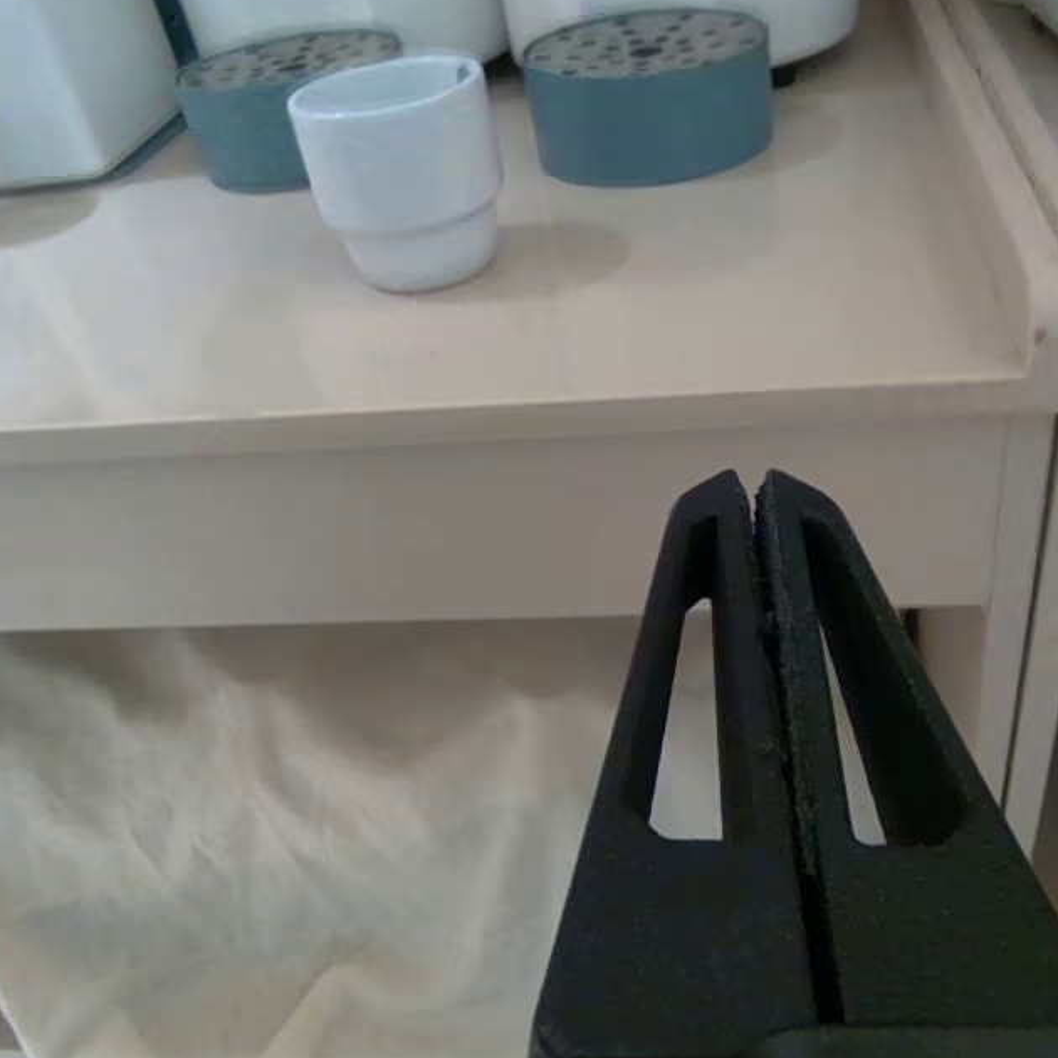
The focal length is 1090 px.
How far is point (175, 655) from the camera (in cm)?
70.2
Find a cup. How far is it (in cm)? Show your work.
Position in the image: (393, 118)
Opposite edges: (314, 194), (497, 157)
Span in pixels = sqrt((497 - 314)^2 + (194 - 157)^2) = 187 px
Physical span ≈ 7.0 cm
Distance = focal length * physical span / span in pixels = 1090 * 7.0 / 187 = 40.8 cm
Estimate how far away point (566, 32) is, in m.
0.55
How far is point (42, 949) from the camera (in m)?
0.73
